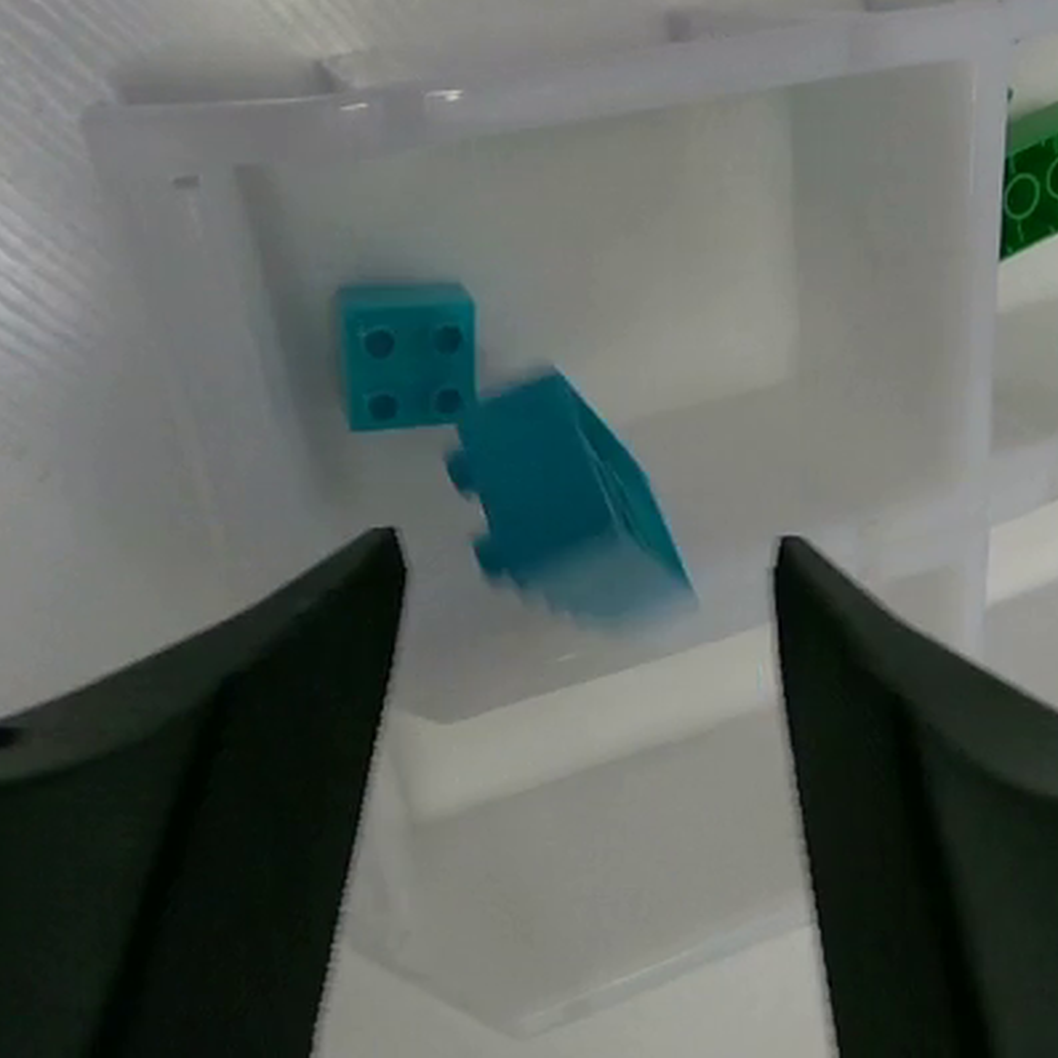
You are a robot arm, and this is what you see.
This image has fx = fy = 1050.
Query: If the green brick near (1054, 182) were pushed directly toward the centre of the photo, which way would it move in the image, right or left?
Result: Left.
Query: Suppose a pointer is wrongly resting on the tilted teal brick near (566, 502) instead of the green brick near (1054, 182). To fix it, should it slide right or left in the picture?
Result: Right.
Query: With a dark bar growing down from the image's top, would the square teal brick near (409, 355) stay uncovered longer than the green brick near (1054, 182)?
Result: Yes.
